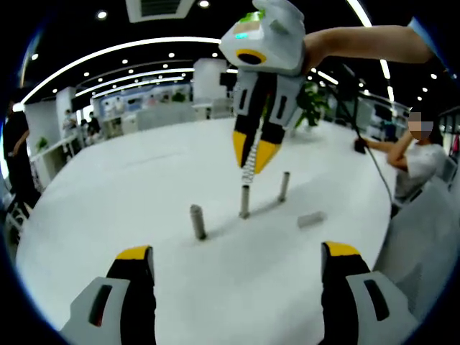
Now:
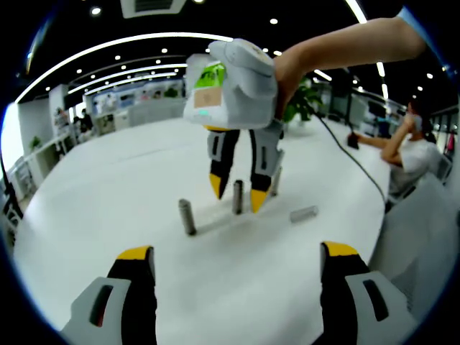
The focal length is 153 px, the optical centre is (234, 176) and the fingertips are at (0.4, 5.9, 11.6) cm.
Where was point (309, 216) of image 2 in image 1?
[316, 222]
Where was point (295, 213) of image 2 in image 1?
[303, 219]
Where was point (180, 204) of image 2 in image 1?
[192, 210]
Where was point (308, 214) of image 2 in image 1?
[315, 219]
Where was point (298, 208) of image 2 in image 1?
[306, 213]
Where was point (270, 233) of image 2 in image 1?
[277, 238]
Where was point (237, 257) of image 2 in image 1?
[244, 261]
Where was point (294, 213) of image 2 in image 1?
[301, 218]
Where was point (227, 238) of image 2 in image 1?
[234, 243]
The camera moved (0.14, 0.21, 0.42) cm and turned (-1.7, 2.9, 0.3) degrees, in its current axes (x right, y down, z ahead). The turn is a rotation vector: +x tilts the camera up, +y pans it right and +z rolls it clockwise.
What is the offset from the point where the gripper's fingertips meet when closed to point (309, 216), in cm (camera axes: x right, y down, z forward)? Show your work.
Same point in image 1: (316, 222)
Lens distortion: too large to triangulate
Depth ≈ 22.8 cm
Right of the camera ≈ 12.5 cm
Down from the camera ≈ 6.8 cm
From the fingertips = (right, down, depth) - fingertips = (12.5, 6.8, 22.8) - (0.4, 5.9, 11.6) = (12.1, 0.9, 11.2) cm
Between the fingers? no
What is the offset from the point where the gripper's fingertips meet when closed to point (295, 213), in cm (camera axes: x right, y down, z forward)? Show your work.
Same point in image 1: (303, 219)
Lens distortion: small
Without the rotation = (303, 219) rotated by (1.7, -2.9, -0.3) degrees = (294, 213)
Parallax in x = 294 - 295 = -1 px, too small to triangulate
Depth ≈ 22.2 cm
Right of the camera ≈ 9.6 cm
Down from the camera ≈ 5.9 cm
From the fingertips = (right, down, depth) - fingertips = (9.6, 5.9, 22.2) - (0.4, 5.9, 11.6) = (9.2, 0.0, 10.6) cm
Between the fingers? no
